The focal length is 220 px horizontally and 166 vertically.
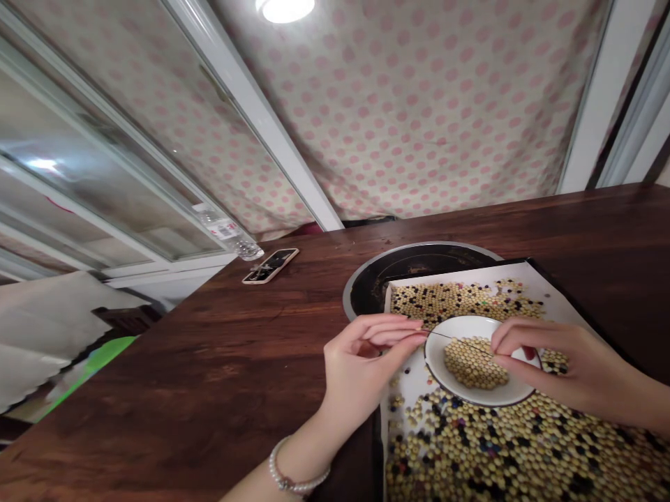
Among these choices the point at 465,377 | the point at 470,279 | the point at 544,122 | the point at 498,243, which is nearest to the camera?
the point at 465,377

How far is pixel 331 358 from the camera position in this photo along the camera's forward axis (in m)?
0.20

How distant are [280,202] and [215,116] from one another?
295 millimetres

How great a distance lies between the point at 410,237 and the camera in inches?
21.27

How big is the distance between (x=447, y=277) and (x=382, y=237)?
10.58 inches

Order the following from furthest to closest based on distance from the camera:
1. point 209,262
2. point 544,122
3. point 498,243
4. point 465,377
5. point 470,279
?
point 209,262 → point 544,122 → point 498,243 → point 470,279 → point 465,377

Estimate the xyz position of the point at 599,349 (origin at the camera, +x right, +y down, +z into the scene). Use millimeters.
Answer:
(184, 94, 111)

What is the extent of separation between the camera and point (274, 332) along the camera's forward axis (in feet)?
1.38

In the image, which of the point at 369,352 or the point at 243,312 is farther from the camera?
the point at 243,312

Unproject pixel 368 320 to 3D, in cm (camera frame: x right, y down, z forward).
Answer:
(3.1, 8.4, 19.8)

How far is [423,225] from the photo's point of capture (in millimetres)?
570

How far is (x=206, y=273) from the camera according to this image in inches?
49.32

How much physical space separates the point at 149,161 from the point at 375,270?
814 millimetres

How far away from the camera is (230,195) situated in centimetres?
85.7

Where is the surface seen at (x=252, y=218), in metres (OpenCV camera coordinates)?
(-0.282, -0.159, 0.920)

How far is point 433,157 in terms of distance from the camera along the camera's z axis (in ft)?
1.85

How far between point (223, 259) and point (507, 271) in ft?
4.00

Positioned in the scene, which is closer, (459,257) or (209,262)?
(459,257)

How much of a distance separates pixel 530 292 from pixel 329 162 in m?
0.65

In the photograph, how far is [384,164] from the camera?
0.62 m

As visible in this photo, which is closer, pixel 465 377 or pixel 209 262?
pixel 465 377

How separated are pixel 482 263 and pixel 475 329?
18.9 cm

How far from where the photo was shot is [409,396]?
22.8 centimetres
